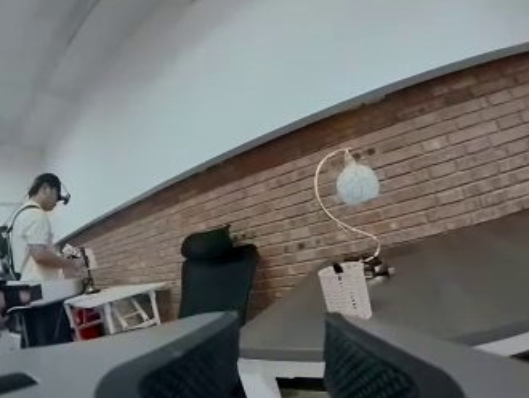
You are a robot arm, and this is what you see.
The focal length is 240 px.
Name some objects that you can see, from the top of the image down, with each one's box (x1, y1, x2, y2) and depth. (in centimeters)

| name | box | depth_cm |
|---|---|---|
| white round lamp | [314, 149, 380, 258] | 70.8 |
| white plastic basket | [319, 262, 372, 318] | 41.0 |
| white table | [64, 282, 168, 340] | 122.4 |

